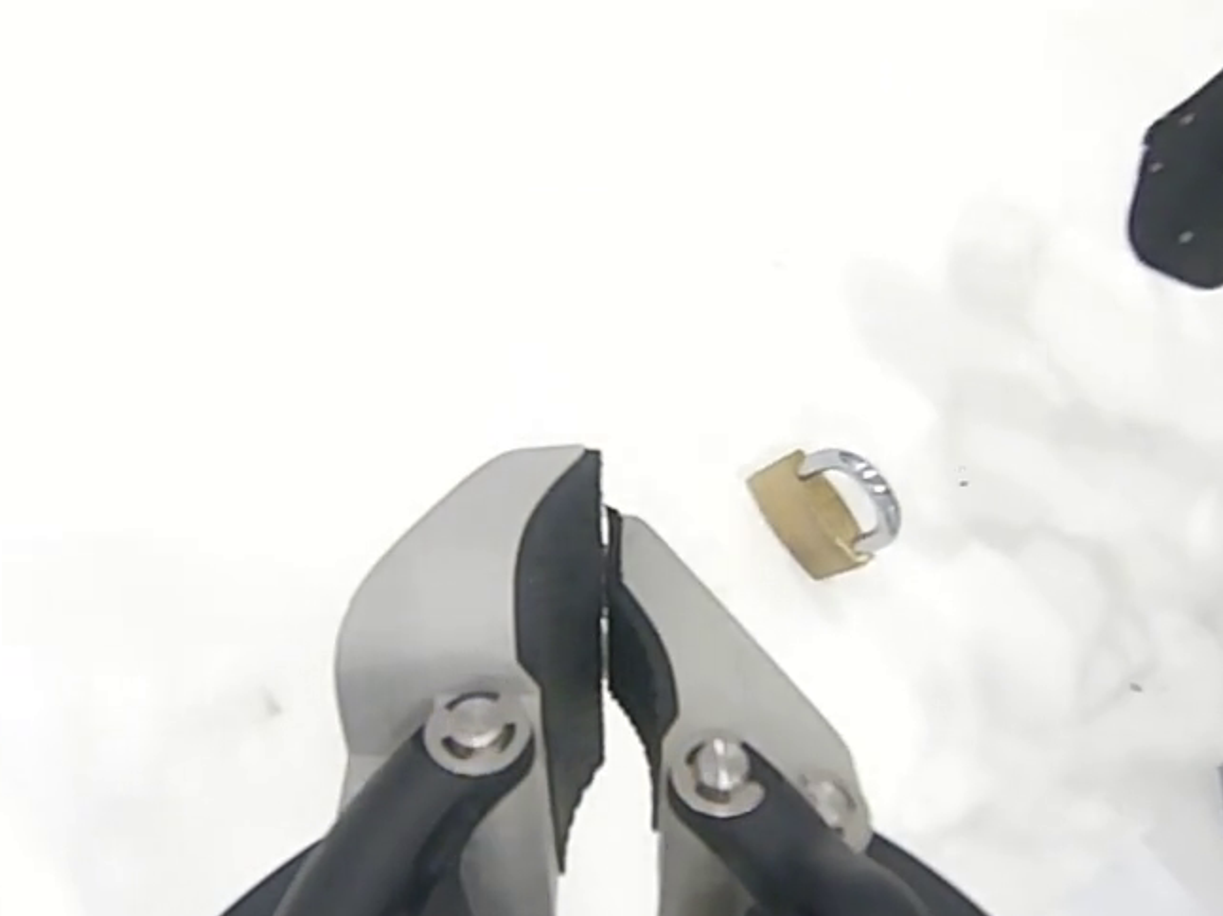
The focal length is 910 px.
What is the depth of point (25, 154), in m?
0.280
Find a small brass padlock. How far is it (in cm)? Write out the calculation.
Location: (826, 506)
Opposite edges: (793, 451), (867, 563)
Size in the image = √((867 - 793)² + (563 - 451)²) = 134 px
True size ≈ 4.8 cm
Distance from the camera = focal length × true size / size in the image = 910 × 4.8 / 134 = 32.6 cm
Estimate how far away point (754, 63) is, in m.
0.369
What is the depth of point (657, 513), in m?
0.327
